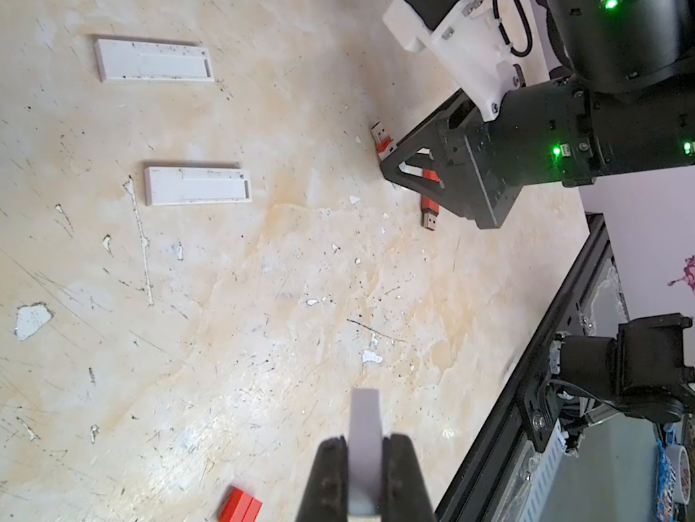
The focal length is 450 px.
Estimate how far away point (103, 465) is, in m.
0.191
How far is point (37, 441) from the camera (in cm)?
17.6
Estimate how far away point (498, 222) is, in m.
0.280
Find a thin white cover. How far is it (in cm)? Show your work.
Position in the image: (364, 416)
Edge pixels: (364, 388), (364, 516)
Span in the image = 516 − 388 = 128 px
True span ≈ 2.7 cm
Depth = focal length × true span / span in the image = 450 × 2.7 / 128 = 9.5 cm
